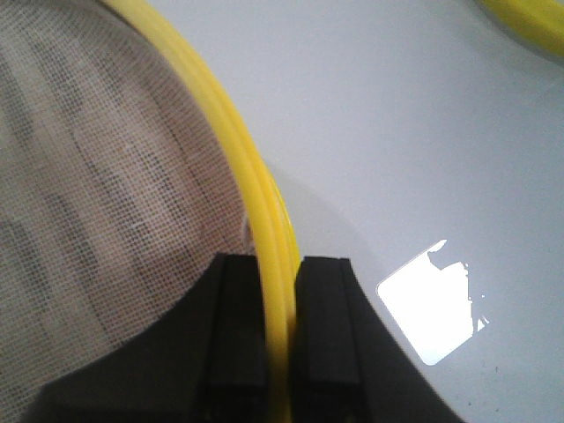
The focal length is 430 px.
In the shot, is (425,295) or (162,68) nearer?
(162,68)

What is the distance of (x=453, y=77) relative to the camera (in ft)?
0.810

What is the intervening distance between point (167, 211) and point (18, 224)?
0.051 metres

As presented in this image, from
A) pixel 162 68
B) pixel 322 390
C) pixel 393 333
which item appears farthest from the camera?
pixel 393 333

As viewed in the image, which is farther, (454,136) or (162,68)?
(454,136)

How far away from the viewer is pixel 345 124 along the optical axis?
9.35 inches

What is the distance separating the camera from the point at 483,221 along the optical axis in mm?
237

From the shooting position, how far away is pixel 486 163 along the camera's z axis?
0.242 metres

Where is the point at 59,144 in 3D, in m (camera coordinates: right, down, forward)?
(-0.075, -0.016, 0.147)

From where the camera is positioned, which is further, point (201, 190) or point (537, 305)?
point (537, 305)

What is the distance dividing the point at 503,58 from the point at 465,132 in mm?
51

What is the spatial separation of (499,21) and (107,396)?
0.276 meters

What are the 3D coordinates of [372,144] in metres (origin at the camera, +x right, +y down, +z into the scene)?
(0.049, -0.026, 0.237)

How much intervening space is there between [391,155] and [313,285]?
0.506ft

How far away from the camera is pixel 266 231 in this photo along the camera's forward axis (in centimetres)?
9.5

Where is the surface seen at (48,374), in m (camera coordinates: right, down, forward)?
(-0.075, 0.059, 0.140)

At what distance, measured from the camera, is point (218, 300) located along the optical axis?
3.59 inches

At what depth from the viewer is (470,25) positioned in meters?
0.252

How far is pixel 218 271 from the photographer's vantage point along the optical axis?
0.101m

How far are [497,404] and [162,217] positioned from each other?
0.652 feet

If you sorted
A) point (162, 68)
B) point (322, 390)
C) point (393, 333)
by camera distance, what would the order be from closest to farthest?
1. point (322, 390)
2. point (162, 68)
3. point (393, 333)

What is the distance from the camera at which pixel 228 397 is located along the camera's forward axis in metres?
0.072

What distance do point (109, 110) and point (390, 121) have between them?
152 millimetres
